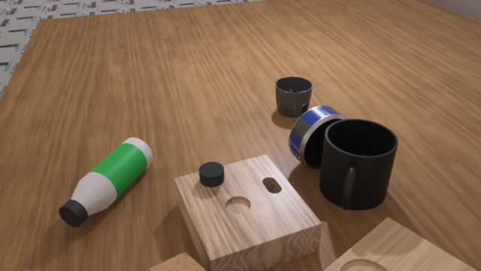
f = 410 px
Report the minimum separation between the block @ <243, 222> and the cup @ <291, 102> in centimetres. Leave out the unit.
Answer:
16.4
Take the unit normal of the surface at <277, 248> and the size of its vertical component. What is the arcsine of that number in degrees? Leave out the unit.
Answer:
0
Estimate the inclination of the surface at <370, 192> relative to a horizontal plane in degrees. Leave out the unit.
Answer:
90
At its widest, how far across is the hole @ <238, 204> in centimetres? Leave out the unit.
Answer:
2.8
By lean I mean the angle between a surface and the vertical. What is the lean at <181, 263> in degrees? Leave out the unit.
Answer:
67
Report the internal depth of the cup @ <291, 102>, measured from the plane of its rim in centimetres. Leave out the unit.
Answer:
4.2
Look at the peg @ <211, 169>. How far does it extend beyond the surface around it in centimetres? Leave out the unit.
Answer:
1.5
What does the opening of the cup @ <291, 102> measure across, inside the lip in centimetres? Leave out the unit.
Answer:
6.0
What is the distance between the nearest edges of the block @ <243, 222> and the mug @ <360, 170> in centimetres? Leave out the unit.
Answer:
3.9
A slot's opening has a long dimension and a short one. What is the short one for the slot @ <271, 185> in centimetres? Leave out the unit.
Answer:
1.7
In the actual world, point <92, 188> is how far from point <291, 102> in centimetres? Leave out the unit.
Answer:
34.1
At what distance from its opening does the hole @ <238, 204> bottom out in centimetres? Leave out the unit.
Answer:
0.5
